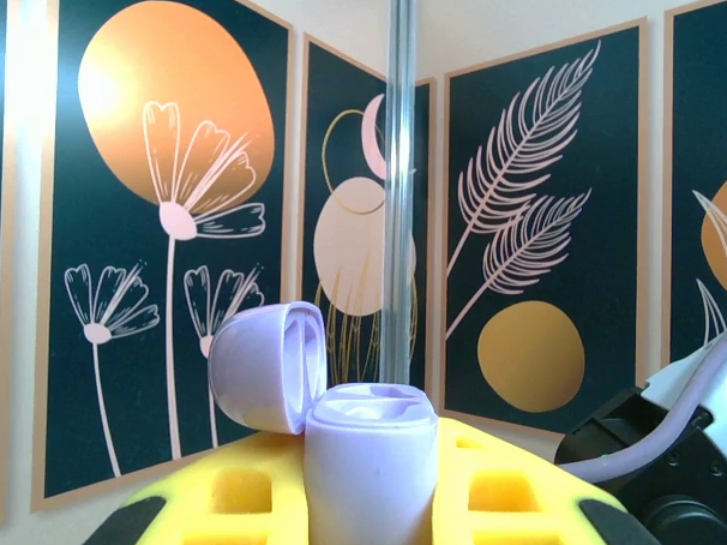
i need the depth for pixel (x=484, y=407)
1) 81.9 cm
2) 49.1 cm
1
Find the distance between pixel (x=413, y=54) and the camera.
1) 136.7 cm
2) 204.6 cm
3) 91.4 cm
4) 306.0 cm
3
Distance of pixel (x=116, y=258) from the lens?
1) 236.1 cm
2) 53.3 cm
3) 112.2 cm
2
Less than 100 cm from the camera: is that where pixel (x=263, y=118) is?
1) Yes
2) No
1
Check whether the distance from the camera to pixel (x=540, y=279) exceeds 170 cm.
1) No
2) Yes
1
